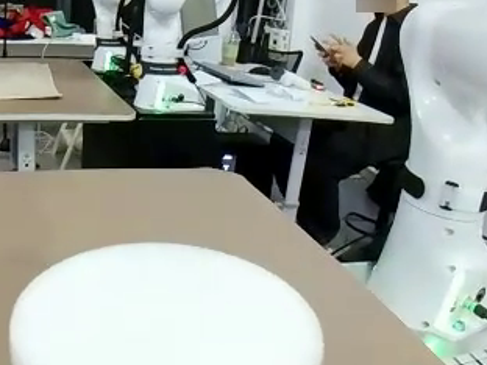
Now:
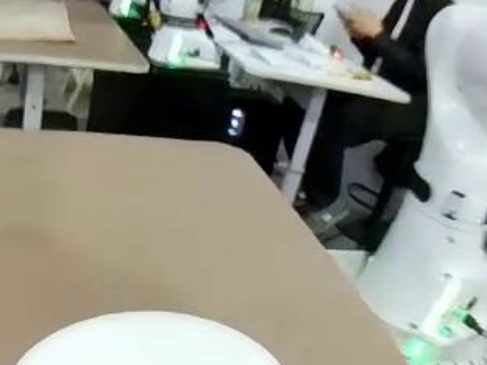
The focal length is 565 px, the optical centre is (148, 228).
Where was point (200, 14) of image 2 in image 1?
[180, 59]
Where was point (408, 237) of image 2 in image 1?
[408, 235]
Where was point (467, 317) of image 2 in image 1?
[478, 307]
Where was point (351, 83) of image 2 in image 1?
[335, 110]
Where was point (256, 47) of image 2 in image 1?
[239, 87]
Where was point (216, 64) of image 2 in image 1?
[200, 106]
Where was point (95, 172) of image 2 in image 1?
[91, 202]
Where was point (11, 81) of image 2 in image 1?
[3, 149]
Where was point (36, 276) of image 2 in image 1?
hidden
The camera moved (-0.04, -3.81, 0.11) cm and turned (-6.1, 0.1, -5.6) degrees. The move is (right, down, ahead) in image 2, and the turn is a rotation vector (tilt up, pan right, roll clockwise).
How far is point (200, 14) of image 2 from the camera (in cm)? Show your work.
In image 1: (180, 59)
Lens distortion: too large to triangulate
Estimated depth ≈ 157.8 cm
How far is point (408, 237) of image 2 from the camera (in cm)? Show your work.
In image 1: (408, 235)
Lens distortion: too large to triangulate
Estimated depth ≈ 61.6 cm
